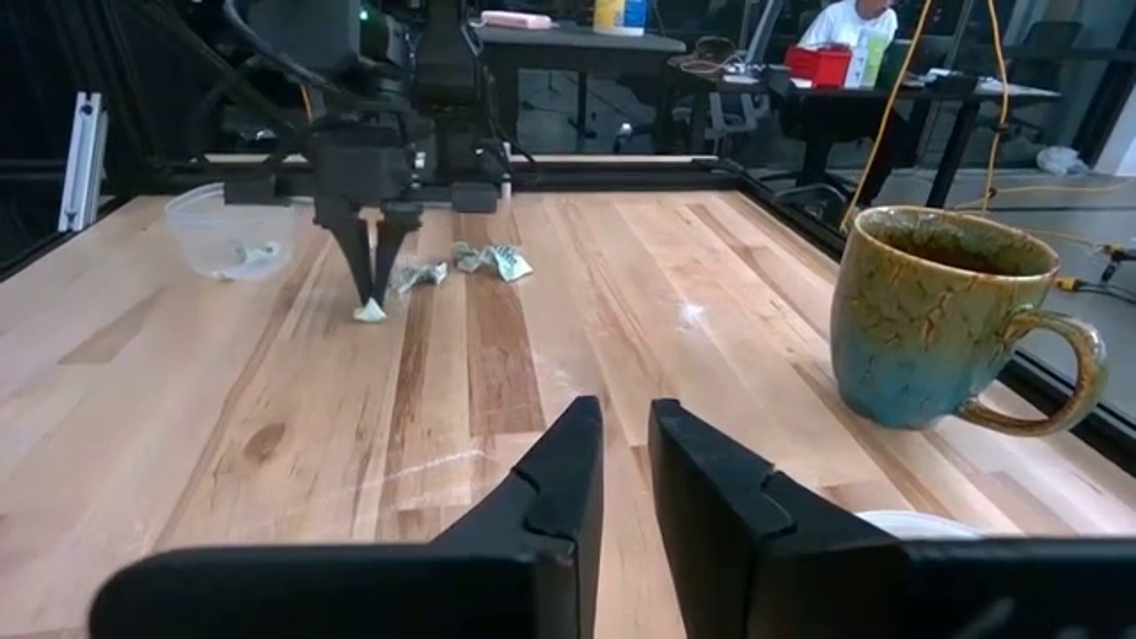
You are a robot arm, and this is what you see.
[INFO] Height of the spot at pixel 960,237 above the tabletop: 102 mm.
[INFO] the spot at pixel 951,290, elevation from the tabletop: 101 mm.
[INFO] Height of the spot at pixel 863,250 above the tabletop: 105 mm.
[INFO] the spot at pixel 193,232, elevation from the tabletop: 41 mm.
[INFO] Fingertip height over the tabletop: 148 mm.
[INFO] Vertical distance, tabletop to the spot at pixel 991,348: 70 mm.
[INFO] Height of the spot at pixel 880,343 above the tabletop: 59 mm.
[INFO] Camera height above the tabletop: 217 mm.
